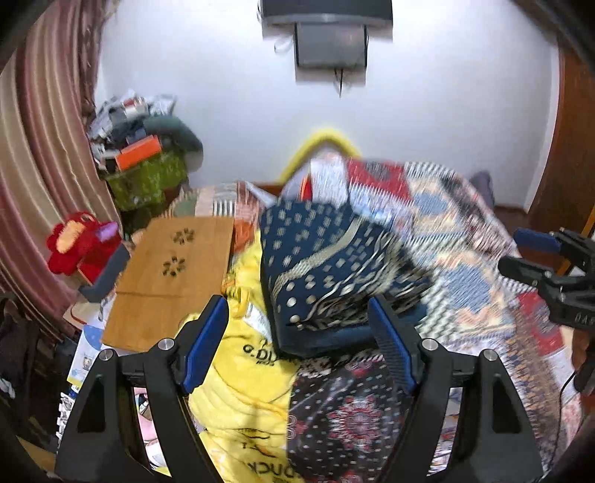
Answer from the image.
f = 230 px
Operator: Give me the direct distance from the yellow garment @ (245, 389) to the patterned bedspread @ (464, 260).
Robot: 51.3 centimeters
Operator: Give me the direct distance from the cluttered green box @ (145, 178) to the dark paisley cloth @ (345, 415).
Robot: 132.2 centimeters
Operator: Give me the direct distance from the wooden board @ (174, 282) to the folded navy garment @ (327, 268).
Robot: 44.3 centimeters
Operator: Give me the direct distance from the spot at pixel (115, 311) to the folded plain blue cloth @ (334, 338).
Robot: 51.8 centimeters
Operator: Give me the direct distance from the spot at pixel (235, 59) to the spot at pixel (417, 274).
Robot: 141.2 centimeters
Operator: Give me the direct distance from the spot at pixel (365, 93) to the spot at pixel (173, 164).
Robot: 124.7 centimeters
